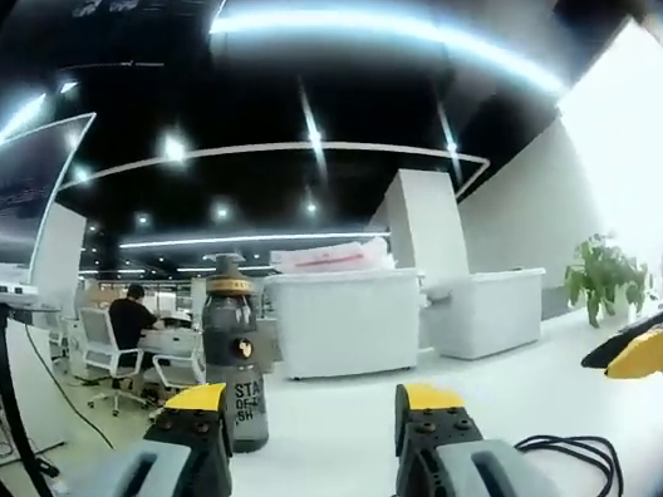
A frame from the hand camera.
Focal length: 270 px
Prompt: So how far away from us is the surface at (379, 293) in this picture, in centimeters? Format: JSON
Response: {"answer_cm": 65.0}

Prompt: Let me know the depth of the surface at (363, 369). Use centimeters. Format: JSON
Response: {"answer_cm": 62.6}

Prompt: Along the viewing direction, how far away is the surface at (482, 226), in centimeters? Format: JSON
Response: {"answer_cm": 346.0}

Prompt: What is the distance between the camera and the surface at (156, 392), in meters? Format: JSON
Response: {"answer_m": 1.753}

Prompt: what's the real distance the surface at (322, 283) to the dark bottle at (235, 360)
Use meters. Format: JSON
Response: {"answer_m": 0.392}

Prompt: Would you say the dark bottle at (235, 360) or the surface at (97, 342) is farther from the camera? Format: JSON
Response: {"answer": "surface at (97, 342)"}

